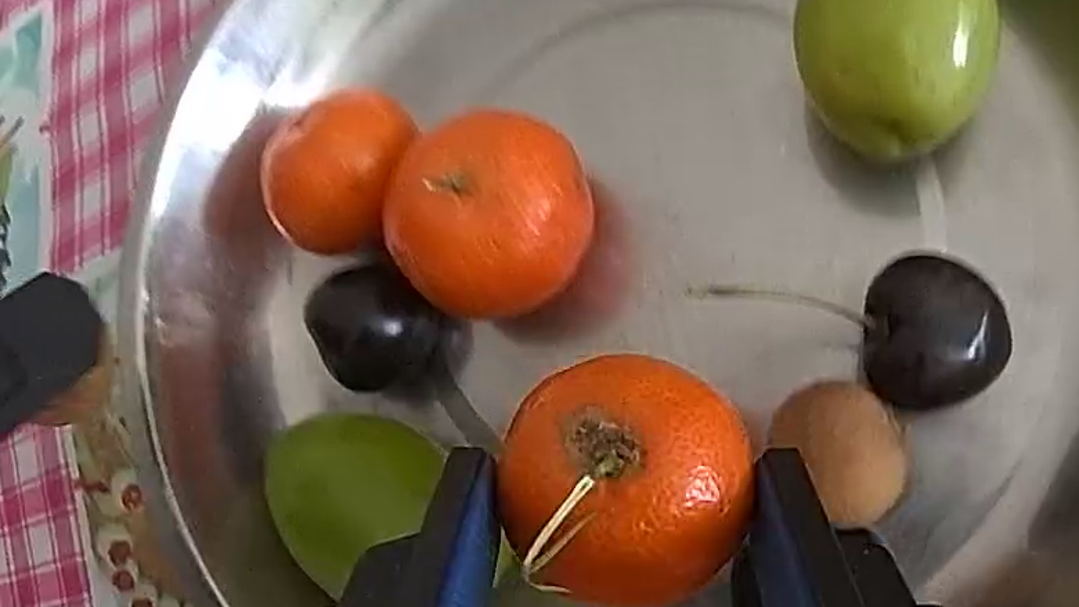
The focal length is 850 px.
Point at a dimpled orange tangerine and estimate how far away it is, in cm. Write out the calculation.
Position in the image: (628, 477)
Endpoints: (500, 482), (751, 482)
Size in the image = 751 − 500 = 251 px
Real size ≈ 3.4 cm
Depth = focal length × real size / size in the image = 850 × 3.4 / 251 = 11.5 cm
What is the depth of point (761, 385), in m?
0.160
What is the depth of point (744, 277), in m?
0.166
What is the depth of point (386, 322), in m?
0.166
